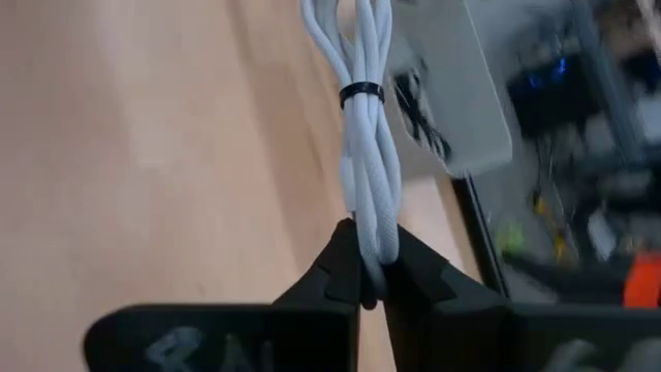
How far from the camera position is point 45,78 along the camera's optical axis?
0.671 ft

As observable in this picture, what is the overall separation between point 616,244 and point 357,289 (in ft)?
9.961

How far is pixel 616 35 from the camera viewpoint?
6.573 feet

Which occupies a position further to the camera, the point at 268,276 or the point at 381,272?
the point at 268,276

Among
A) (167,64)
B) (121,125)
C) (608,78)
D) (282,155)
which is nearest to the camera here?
(121,125)

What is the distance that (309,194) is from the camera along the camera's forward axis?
0.988 ft

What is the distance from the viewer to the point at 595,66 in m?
2.006

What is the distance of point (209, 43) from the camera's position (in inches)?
10.89

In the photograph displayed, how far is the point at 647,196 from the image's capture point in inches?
85.38

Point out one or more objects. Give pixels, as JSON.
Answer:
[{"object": "black tie", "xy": [362, 88]}]

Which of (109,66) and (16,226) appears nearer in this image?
(16,226)

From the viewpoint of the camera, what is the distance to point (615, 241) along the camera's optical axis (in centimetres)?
231.1

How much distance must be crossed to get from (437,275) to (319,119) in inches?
10.81

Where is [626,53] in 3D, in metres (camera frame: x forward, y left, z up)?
(1.986, -1.785, 0.795)

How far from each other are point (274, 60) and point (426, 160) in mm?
168

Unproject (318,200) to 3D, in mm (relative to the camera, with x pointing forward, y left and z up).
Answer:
(306, 8, -13)

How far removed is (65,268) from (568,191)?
9.341 feet

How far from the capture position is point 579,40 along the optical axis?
6.884ft
